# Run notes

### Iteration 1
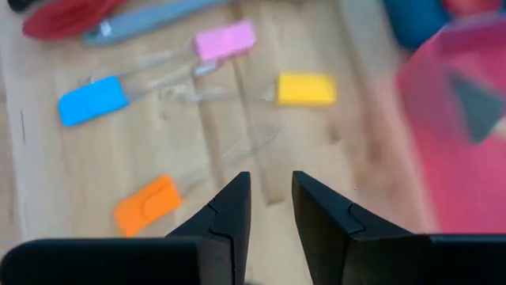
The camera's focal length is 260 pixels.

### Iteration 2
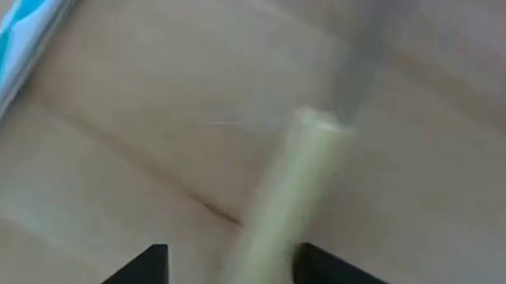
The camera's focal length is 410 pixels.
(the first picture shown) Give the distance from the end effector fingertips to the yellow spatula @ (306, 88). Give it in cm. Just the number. 17
